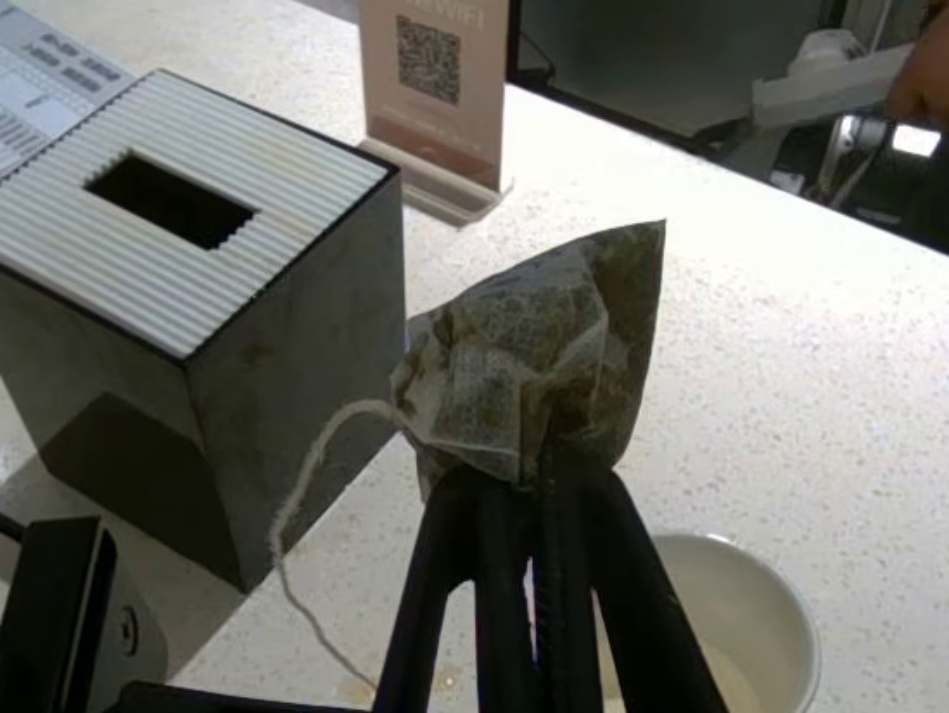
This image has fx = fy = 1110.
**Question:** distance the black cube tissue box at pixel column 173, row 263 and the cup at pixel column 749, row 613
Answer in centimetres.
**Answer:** I get 24.9 cm.

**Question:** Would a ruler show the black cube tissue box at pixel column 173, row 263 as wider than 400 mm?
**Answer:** No

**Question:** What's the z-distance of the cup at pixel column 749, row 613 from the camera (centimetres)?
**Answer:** The camera is 40.4 cm from the cup at pixel column 749, row 613.

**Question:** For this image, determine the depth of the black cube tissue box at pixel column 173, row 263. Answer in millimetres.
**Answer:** Maybe 415 mm.

